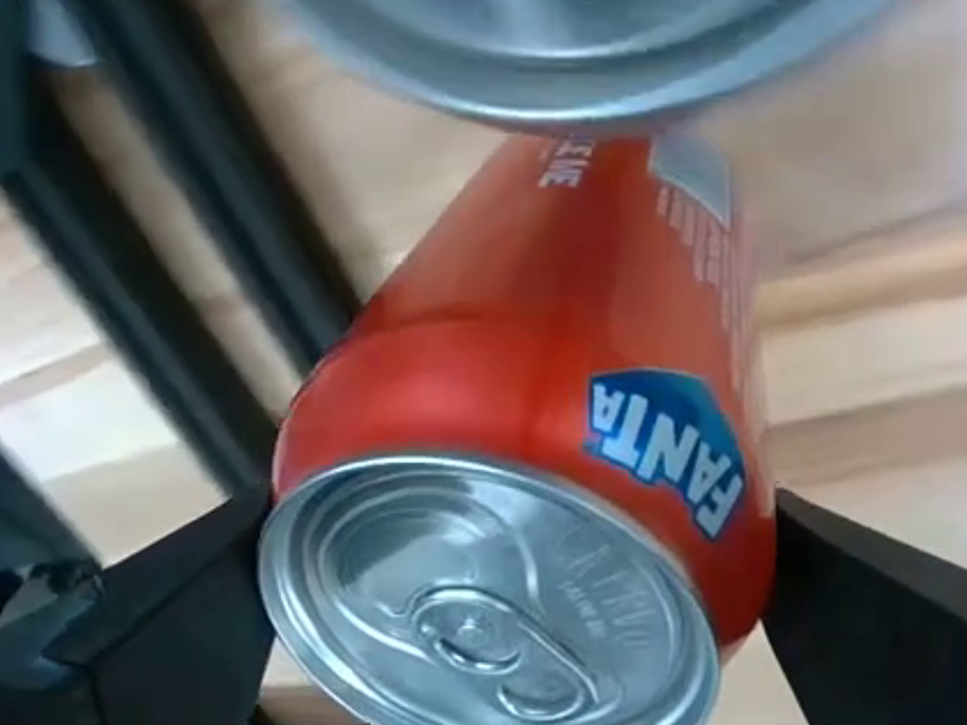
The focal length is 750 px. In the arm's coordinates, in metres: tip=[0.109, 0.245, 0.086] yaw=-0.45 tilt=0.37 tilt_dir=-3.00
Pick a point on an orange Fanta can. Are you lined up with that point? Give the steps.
Orange Fanta can: pixel (528, 542)
Spot straight below the gripper: (519, 520)
Offset right in the picture ≈ 0.007 m
Offset up in the picture ≈ 0.019 m (measured parallel to the ground, though from here the point appears below the landing spot)
Picture right, in the arm's axes = (cos(yaw), sin(yaw)) = (cos(-0.45), sin(-0.45)) = (0.900, -0.435)
Picture up, in the arm's axes = (-sin(yaw), cos(yaw)) = (0.435, 0.900)
Move = offset right · picture right + offset up · picture up = 0.007 · (0.900, -0.435) + 0.019 · (0.435, 0.900) = (0.015, 0.014) m
New position = tip + move = (0.109, 0.245) + (0.015, 0.014) = (0.124, 0.259) m
Distance to move = √(0.015² + 0.014²) = 0.021 m
Lined up (within 0.02 m)? 0.021 ≥ 0.02, so no
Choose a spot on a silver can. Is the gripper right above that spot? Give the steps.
Silver can: pixel (549, 26)
Spot straight below the gripper: (519, 520)
Offset right in the picture ≈ 0.005 m
Offset up in the picture ≈ 0.068 m
Picture right, in the arm's axes = (cos(yaw), sin(yaw)) = (cos(-0.45), sin(-0.45)) = (0.900, -0.435)
Picture up, in the arm's axes = (-sin(yaw), cos(yaw)) = (0.435, 0.900)
Move = offset right · picture right + offset up · picture up = 0.005 · (0.900, -0.435) + 0.068 · (0.435, 0.900) = (0.034, 0.059) m
New position = tip + move = (0.109, 0.245) + (0.034, 0.059) = (0.143, 0.304) m
Distance to move = √(0.034² + 0.059²) = 0.068 m
Lined up (within 0.02 m)? 0.068 ≥ 0.02, so no
